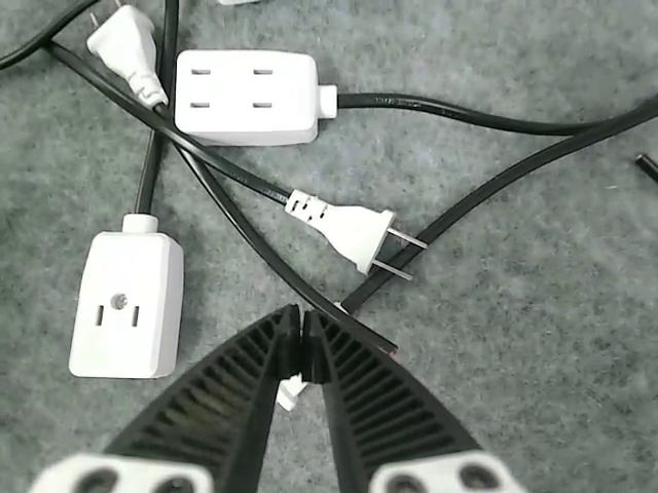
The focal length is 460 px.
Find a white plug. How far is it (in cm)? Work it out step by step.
Position in the image: (239, 97)
Edges: (175, 97), (336, 99)
Apparent span = √((336 - 175)² + (99 - 97)²) = 161 px
Actual span ≈ 5.7 cm
Depth = focal length × actual span / apparent span = 460 × 5.7 / 161 = 16.3 cm
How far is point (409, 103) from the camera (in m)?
0.177
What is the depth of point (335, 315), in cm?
16.8
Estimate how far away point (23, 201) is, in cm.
18.2
